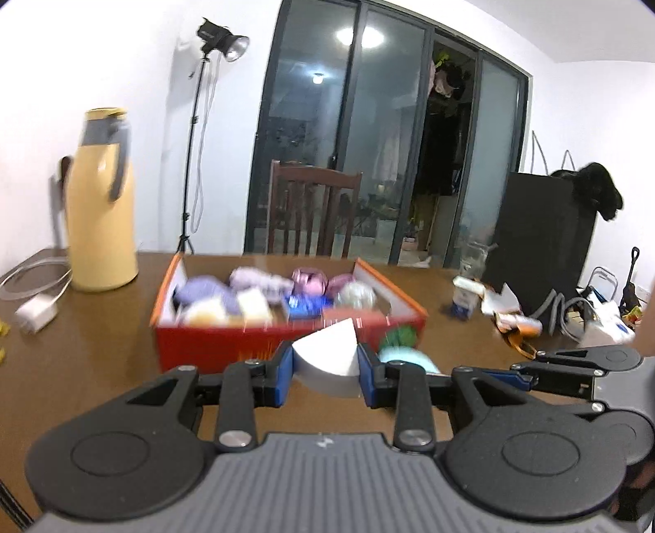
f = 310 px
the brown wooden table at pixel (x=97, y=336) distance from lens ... 12.6in
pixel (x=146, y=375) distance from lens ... 11.2in
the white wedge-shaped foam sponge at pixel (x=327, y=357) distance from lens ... 5.4in
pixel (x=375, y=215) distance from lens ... 91.8in
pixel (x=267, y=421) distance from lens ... 10.5in
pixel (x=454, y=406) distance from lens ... 3.3in
